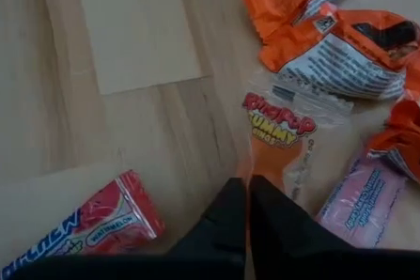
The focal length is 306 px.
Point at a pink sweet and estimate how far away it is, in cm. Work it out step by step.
Location: (357, 205)
Edge pixels: (339, 184), (389, 216)
Span in pixels = sqrt((389 - 339)**2 + (216 - 184)**2) = 59 px
True span ~ 2.1 cm
Distance = focal length * true span / span in pixels = 306 * 2.1 / 59 = 10.9 cm
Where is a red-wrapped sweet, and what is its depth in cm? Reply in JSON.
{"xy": [60, 242], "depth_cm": 9.4}
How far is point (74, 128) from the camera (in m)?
0.113
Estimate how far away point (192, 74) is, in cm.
12.6
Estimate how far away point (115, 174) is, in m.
0.110
